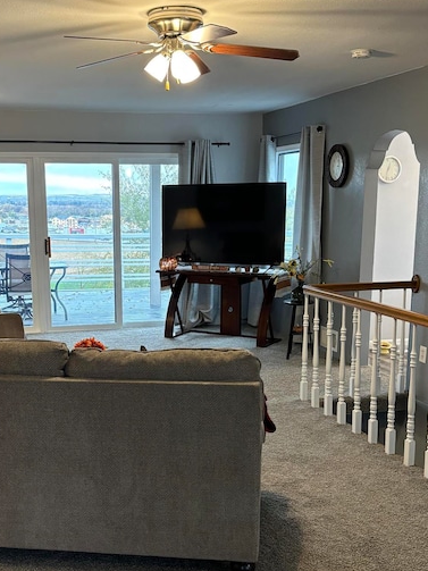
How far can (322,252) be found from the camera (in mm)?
7061

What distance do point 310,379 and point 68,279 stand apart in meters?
3.33

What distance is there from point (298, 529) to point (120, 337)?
4691 millimetres

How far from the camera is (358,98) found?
20.8 ft

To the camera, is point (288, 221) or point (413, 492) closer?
point (413, 492)

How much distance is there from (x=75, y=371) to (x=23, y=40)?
2.42 meters

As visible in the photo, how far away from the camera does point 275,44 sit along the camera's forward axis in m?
4.55

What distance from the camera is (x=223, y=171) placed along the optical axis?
27.2ft

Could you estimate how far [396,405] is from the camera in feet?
17.8

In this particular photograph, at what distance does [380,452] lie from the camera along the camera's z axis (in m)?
4.19

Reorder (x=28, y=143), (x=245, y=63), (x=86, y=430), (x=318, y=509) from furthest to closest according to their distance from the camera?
(x=28, y=143) → (x=245, y=63) → (x=318, y=509) → (x=86, y=430)

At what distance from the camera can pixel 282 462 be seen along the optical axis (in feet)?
13.0

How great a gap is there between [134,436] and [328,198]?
15.6 ft

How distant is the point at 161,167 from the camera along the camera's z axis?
26.7 ft

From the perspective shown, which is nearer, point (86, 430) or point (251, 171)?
point (86, 430)

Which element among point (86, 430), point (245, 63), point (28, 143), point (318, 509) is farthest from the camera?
point (28, 143)

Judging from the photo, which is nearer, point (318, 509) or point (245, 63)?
point (318, 509)

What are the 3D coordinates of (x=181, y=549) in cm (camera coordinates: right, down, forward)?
(-13, 102, 265)

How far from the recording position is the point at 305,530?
3.12 metres

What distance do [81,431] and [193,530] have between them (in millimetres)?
572

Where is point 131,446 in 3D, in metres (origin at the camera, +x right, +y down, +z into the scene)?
(-0.31, 0.61, 2.60)

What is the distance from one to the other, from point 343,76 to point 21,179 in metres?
3.59

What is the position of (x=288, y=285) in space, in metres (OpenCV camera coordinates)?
(0.75, 0.01, 7.16)
